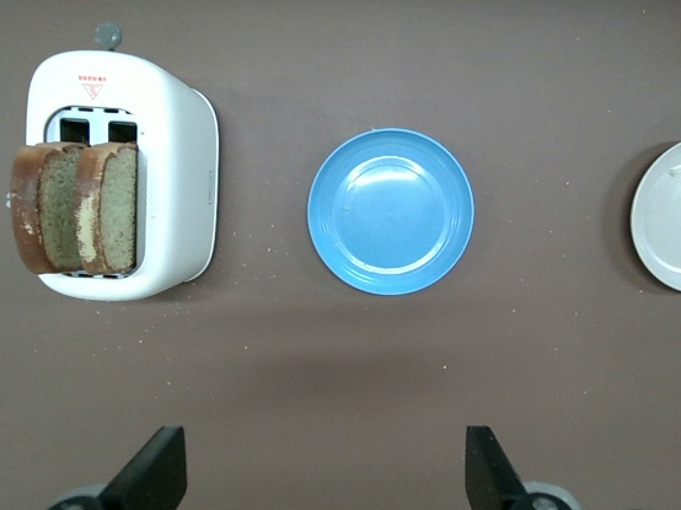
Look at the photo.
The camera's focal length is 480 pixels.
How much should the claw move across and up or down to aim at the bread at 46,167 in mm? Number only. Positive means right and down. (-225, -112)
In this image, is the blue plate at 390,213 less than 200 mm from the tips of the fingers? no
Would the gripper still be short of the bread at 46,167 after advancing 340 mm in the direction it points? no
